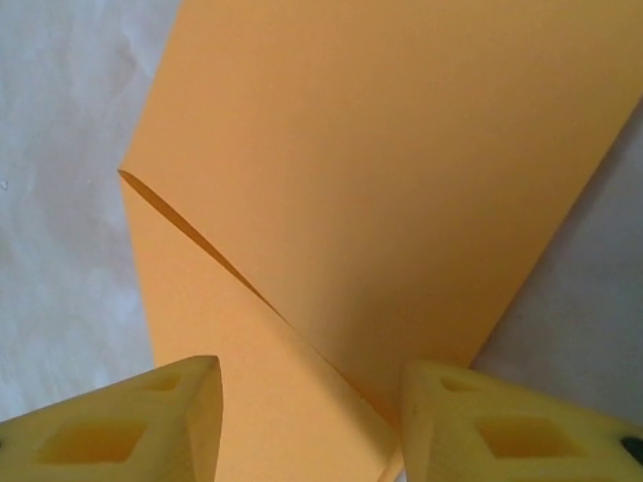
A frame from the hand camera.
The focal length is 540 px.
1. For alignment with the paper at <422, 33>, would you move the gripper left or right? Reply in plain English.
In the photo, the paper at <422, 33> is found to the right of the gripper.
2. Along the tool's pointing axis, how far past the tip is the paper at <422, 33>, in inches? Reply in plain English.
In the pointing direction, the distance still to close between the jaws and the paper at <422, 33> is 1.1 in.
